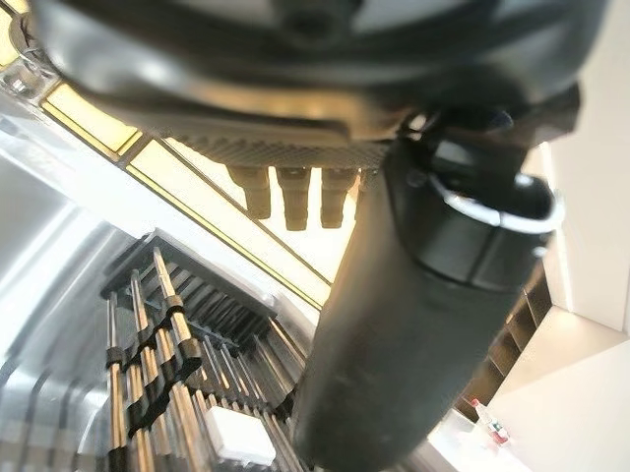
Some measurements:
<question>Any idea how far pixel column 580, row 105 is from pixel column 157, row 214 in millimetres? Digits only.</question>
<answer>387</answer>
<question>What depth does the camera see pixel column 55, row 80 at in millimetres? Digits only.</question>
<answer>285</answer>
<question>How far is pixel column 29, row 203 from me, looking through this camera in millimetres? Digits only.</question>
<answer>279</answer>
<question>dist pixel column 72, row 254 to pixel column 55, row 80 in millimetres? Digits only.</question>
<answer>171</answer>
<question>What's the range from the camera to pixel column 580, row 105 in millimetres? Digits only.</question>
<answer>57</answer>
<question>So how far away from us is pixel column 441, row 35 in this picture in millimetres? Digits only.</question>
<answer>44</answer>
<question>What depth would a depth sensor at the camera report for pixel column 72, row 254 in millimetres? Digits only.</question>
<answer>309</answer>
